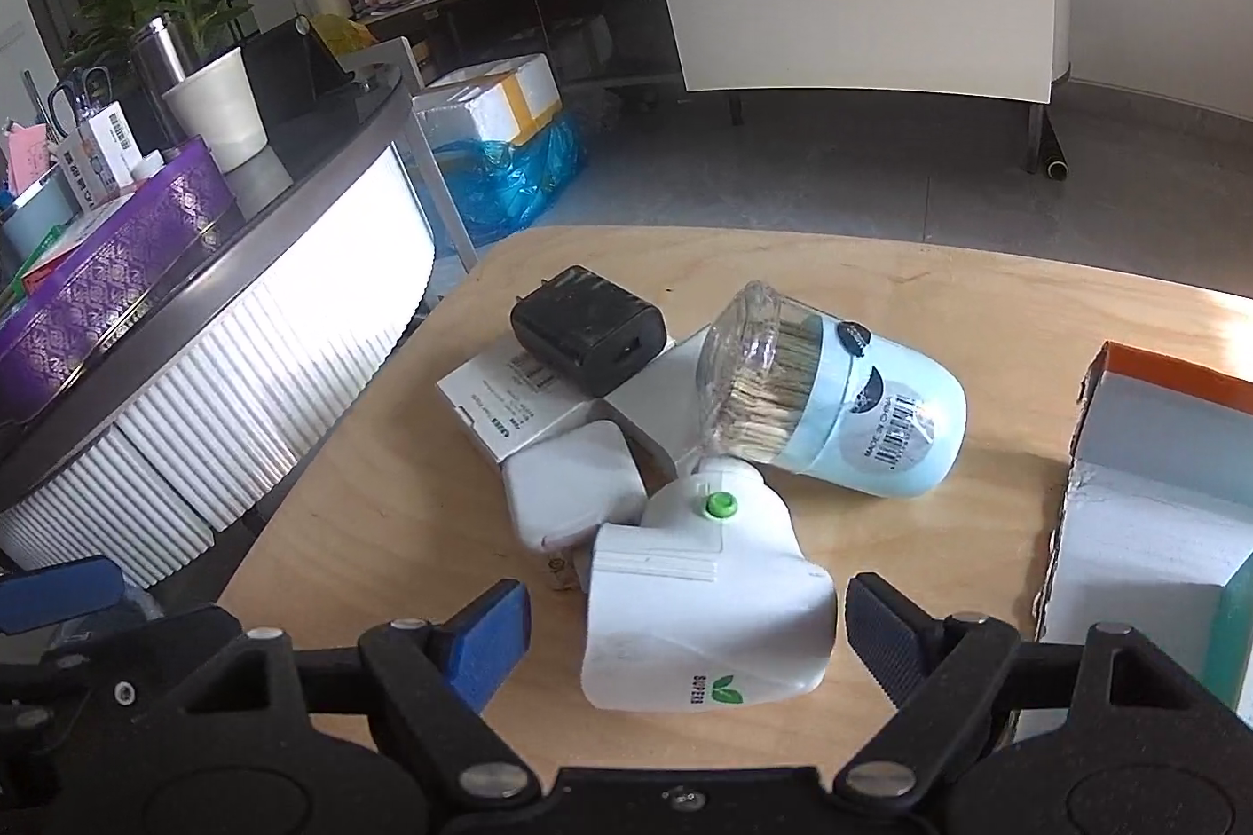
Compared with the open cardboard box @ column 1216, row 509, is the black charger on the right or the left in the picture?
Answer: Left.
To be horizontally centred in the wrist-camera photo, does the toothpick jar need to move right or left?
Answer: Left.
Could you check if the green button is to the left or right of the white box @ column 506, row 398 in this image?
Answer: Right.
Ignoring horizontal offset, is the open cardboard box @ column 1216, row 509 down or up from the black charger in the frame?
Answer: Down.
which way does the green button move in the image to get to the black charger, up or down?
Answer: Up.
